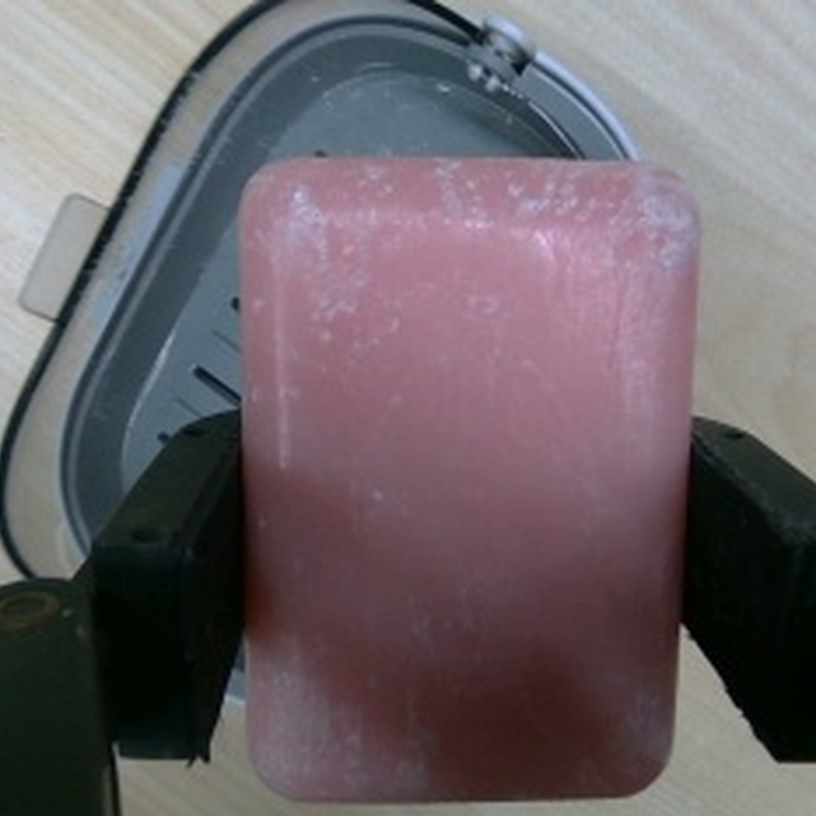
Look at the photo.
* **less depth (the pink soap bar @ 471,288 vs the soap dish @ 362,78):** pink soap bar
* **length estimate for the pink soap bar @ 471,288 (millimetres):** 67
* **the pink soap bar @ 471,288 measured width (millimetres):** 46
